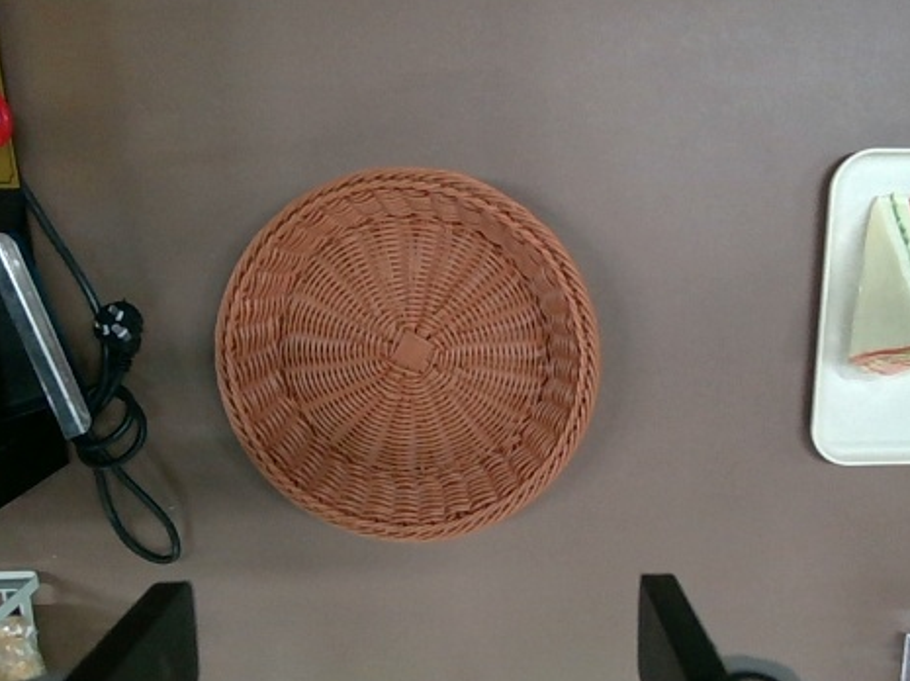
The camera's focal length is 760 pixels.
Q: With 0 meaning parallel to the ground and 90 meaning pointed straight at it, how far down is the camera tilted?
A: 77 deg
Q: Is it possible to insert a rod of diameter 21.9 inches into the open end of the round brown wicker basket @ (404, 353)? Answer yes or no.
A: No
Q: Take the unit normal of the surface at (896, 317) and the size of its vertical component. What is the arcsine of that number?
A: 2 deg
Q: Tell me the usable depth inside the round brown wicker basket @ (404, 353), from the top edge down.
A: 1.8 inches
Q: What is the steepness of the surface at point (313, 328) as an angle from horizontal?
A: 8 deg
